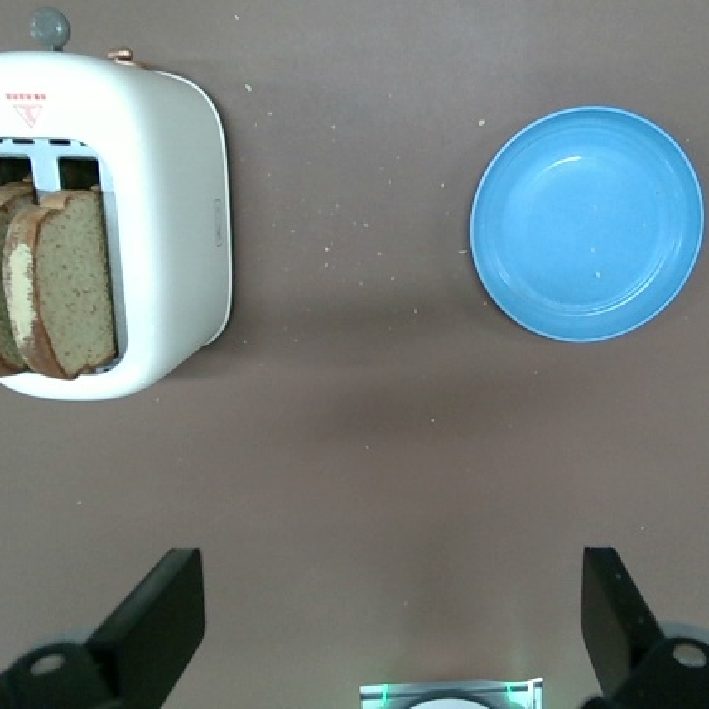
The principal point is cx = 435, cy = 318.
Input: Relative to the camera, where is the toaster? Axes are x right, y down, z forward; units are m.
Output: (-0.223, -0.119, 0.381)
